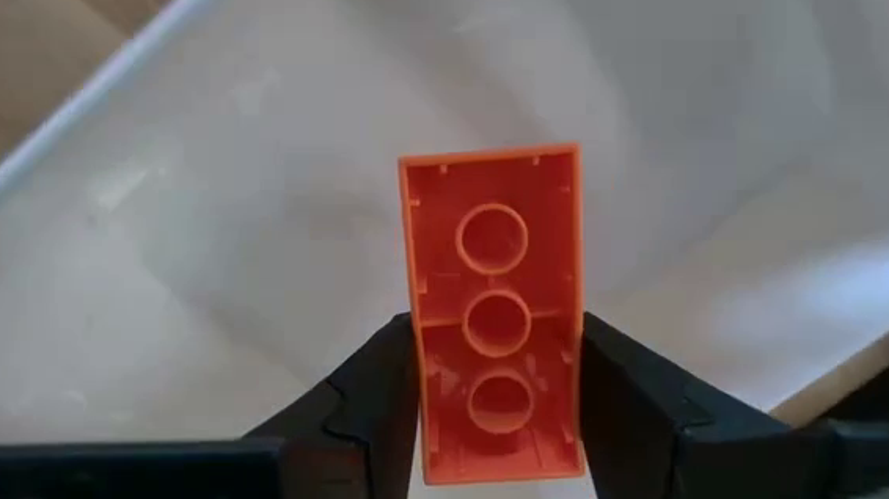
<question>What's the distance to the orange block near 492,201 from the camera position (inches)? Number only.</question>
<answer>3.6</answer>
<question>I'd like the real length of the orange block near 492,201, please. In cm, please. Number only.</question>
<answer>6.1</answer>
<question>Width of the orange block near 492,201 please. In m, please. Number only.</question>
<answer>0.031</answer>
